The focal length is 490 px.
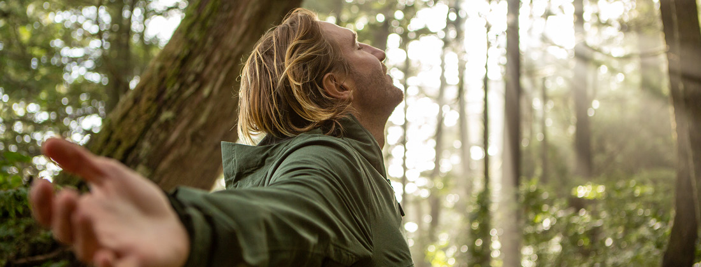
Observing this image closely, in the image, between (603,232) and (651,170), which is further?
(651,170)

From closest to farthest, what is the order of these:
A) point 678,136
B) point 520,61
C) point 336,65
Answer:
point 336,65
point 678,136
point 520,61

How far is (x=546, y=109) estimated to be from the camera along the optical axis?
1174 inches

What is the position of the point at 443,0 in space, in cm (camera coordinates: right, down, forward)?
(377, -540, 1988)

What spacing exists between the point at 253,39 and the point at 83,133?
4.20 m

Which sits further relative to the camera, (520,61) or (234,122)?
(520,61)

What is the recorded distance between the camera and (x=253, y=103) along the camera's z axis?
1983mm

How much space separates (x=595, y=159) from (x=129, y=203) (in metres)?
26.7

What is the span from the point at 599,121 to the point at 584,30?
5687mm

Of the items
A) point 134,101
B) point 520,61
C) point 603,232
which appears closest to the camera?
point 134,101

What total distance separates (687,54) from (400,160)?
18.1 meters

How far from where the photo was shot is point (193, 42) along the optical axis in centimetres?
358

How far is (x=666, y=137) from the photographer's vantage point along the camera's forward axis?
920 inches

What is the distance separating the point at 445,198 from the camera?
2645cm

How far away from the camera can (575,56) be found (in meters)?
24.3

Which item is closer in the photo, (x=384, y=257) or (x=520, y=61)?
(x=384, y=257)

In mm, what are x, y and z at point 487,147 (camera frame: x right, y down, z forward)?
(3294, 330, 11852)

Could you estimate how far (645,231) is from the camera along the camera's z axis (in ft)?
26.8

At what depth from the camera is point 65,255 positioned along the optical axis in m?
3.16

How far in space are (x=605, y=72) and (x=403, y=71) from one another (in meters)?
12.7

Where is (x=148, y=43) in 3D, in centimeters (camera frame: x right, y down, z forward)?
(-376, -168, 916)

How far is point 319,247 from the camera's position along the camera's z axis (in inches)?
41.1

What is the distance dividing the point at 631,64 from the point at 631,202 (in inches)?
795
